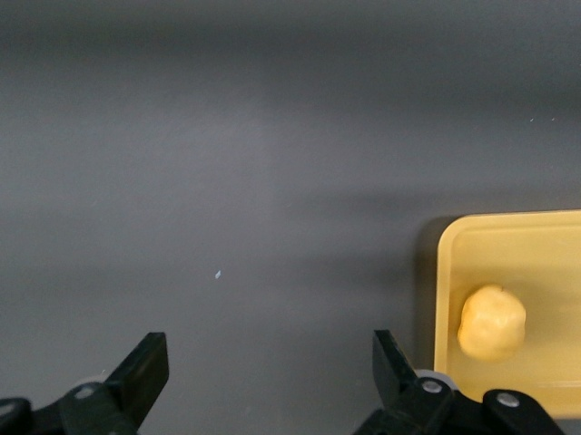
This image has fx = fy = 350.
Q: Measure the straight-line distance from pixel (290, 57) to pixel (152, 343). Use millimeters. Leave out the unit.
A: 342
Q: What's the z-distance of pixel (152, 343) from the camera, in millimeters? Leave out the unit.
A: 138
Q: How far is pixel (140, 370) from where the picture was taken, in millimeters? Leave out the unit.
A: 124
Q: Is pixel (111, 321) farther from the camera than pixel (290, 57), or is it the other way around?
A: pixel (111, 321)
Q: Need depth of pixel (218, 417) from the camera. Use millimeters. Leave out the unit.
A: 485
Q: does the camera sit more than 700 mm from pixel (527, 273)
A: No
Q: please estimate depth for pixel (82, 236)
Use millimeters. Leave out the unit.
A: 437
